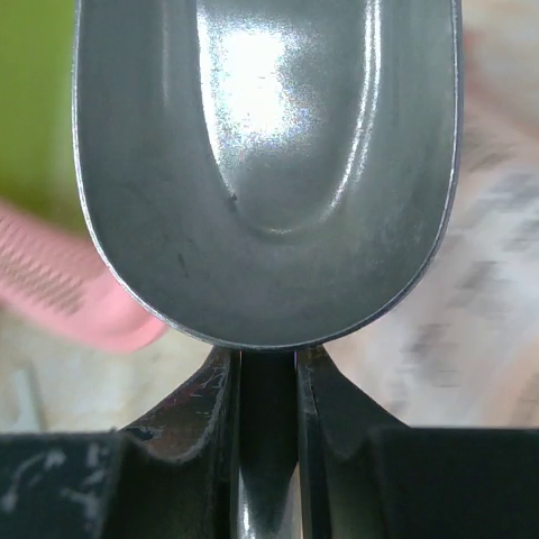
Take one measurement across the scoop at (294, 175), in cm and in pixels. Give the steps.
Physical size ~ 8.5 cm
Opposite edges: (79, 175), (455, 175)
Apparent size = 455 - 79 = 376 px
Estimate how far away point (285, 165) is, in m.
0.131
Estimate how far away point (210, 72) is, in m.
0.126
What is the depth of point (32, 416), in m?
0.525
